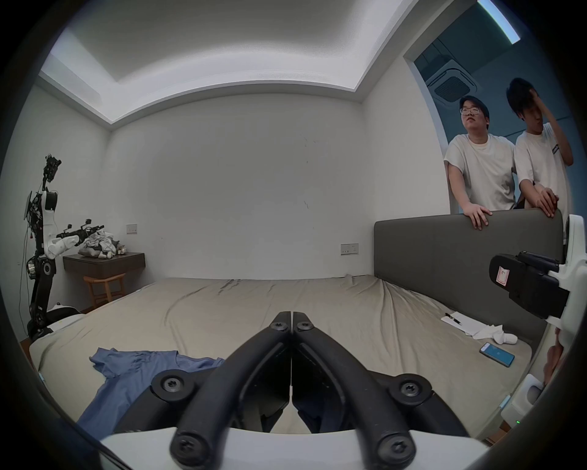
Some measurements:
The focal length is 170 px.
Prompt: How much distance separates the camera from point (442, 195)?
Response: approximately 30.2 inches

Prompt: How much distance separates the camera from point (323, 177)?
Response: approximately 58.2 inches

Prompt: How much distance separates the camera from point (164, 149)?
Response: approximately 51.2 inches

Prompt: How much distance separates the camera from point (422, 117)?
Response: approximately 30.5 inches

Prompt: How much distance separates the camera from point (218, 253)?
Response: approximately 55.2 inches

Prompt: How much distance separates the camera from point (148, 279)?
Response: approximately 52.2 inches

